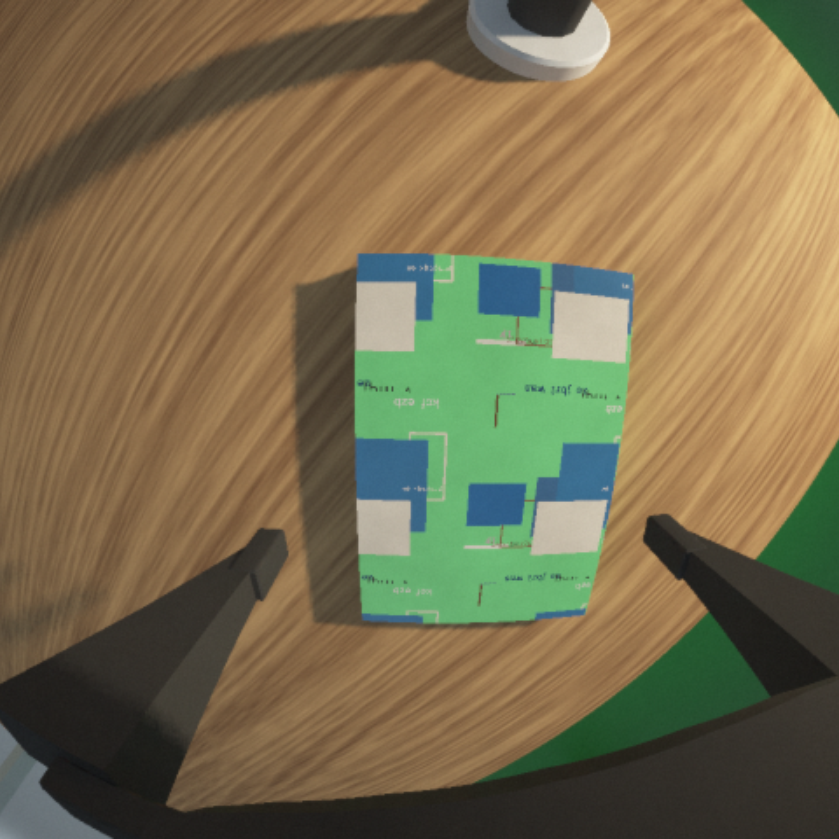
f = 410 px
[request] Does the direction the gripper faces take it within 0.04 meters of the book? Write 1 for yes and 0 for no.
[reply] 1
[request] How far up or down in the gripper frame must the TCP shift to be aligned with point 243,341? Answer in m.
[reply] About 0.043 meters up.
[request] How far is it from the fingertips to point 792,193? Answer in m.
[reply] About 0.354 meters from point 792,193.
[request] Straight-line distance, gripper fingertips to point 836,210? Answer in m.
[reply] Roughly 0.412 meters.
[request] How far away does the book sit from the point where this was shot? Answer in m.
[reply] Estimated at 0.211 meters.
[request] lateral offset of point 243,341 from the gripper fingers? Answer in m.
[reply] Should be 0.115 meters left.
